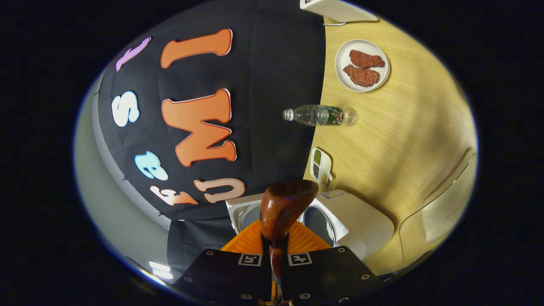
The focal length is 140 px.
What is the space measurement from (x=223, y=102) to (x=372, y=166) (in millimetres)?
559

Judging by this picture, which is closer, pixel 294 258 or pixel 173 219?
pixel 294 258

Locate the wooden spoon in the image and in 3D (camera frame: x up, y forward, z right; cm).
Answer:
(281, 208), at (-3.7, 7.9, 0.6)

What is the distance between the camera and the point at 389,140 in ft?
0.809

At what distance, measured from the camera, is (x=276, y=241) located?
0.290 feet

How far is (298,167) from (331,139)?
0.296m

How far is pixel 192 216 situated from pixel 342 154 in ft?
3.300

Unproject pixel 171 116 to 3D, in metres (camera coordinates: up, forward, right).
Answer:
(0.185, 0.422, -0.415)

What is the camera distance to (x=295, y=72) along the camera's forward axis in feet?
1.409

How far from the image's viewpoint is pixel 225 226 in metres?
0.809

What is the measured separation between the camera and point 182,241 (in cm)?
74.7

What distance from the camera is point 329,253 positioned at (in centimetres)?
6.0

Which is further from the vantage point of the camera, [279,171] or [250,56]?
[279,171]

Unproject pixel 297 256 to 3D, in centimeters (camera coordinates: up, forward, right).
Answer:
(-7.1, 6.2, 1.6)

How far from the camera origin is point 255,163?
67.3cm

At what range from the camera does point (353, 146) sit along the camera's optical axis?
39.3cm

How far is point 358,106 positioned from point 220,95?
0.469 meters

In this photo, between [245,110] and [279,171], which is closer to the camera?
[245,110]
